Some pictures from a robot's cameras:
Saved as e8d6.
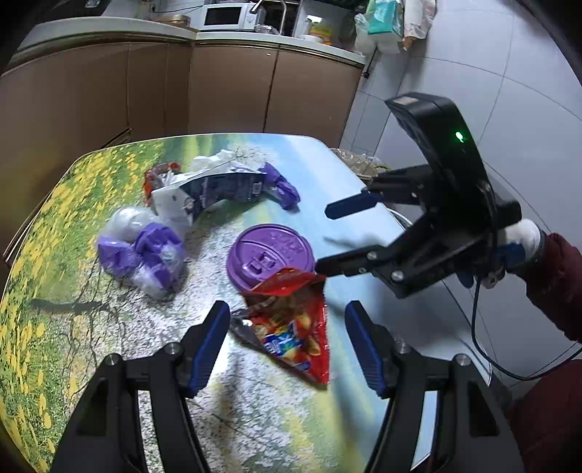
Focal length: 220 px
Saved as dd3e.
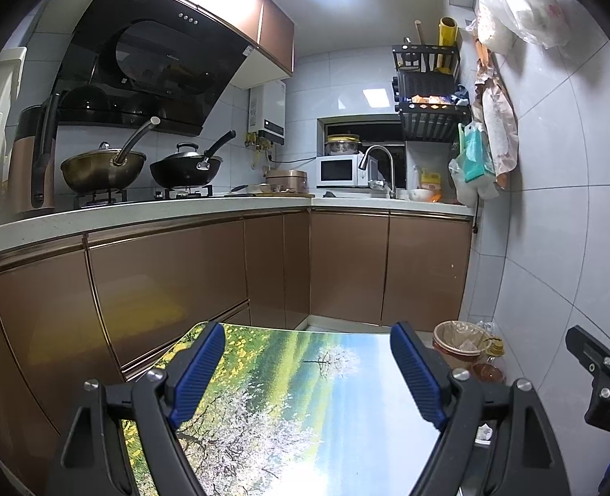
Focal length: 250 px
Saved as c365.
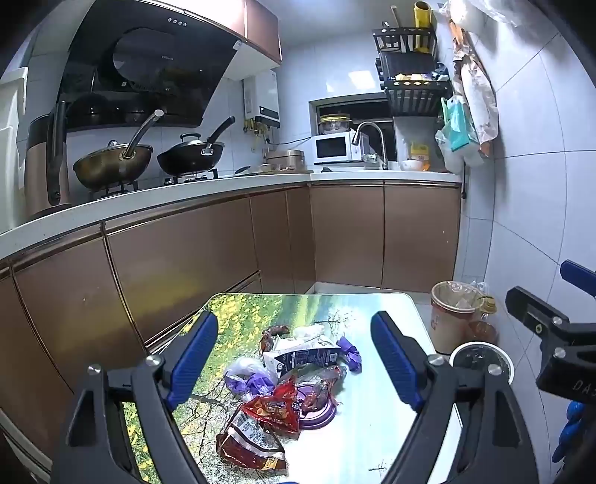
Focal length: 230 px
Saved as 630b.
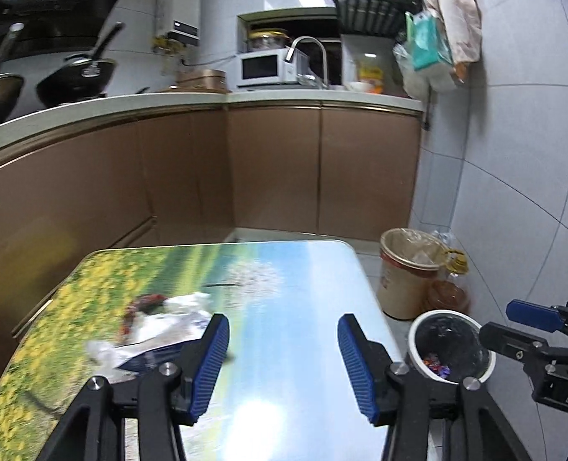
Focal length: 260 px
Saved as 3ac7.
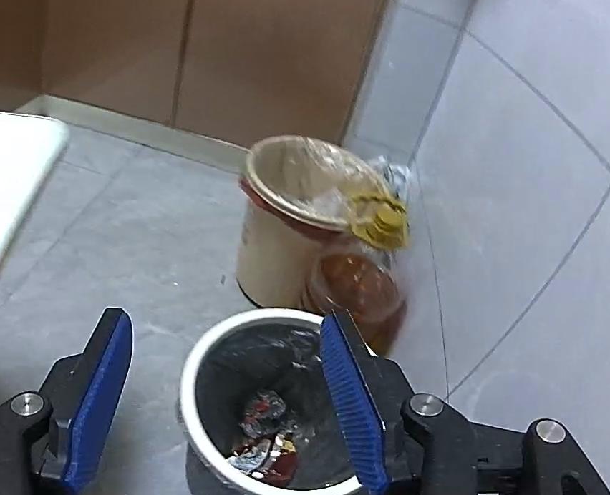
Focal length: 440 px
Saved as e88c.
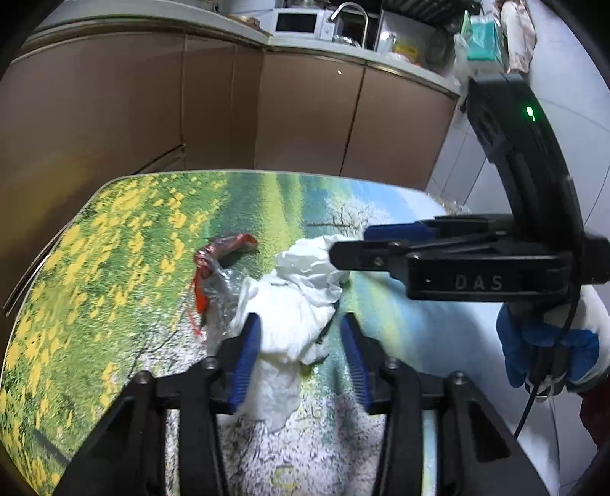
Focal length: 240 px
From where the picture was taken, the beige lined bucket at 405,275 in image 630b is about 79 centimetres away.
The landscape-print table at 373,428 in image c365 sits 24 centimetres from the camera.
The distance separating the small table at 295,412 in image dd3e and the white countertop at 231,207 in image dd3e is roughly 65 centimetres.
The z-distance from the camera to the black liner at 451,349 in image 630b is 56 centimetres.
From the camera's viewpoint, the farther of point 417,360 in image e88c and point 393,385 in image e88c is point 417,360 in image e88c.
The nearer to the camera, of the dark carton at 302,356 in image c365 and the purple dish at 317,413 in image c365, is the purple dish.
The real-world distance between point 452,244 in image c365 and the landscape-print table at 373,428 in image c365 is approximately 120 centimetres.
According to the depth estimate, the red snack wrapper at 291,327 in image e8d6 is 14 centimetres from the camera.
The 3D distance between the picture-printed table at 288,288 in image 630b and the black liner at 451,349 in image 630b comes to 56 centimetres.
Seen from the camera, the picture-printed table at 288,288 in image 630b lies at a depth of 38 centimetres.
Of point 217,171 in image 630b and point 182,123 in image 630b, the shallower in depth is point 182,123 in image 630b.
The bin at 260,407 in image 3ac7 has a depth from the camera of 62 centimetres.
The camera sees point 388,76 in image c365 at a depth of 99 centimetres.
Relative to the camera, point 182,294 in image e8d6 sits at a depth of 18 centimetres.
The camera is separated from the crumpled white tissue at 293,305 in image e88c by 15 centimetres.
